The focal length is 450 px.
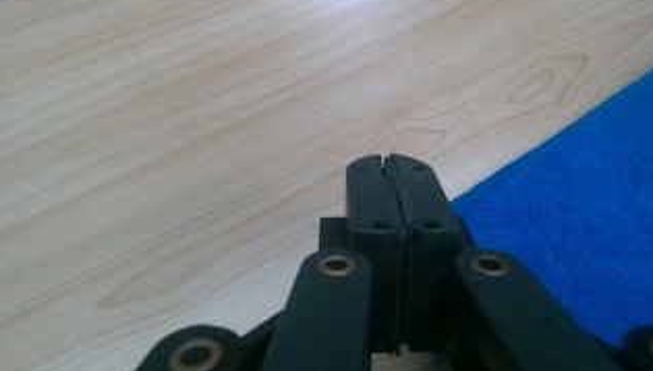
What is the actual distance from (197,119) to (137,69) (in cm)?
4.3

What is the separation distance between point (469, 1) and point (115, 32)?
191 millimetres

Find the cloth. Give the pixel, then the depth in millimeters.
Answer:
(645, 220), 186 millimeters

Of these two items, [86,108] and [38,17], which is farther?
[38,17]

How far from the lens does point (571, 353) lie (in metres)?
0.053

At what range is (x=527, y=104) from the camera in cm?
21.5

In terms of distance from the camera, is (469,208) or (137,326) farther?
(469,208)

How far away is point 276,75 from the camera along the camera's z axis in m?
0.217

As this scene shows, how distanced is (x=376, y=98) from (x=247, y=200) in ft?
0.256

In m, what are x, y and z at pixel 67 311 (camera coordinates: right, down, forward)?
(-0.091, 0.045, 0.162)

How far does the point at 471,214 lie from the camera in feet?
0.605

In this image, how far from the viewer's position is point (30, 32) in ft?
0.731

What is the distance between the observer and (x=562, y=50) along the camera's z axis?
0.765 feet

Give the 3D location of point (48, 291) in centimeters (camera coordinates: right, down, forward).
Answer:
(-10.0, 3.8, 16.6)

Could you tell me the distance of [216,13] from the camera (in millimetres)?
235

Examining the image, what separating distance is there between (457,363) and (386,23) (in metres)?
0.200

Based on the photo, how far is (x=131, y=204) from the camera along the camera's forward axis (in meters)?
0.182

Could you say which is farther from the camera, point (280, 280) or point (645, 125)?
point (645, 125)
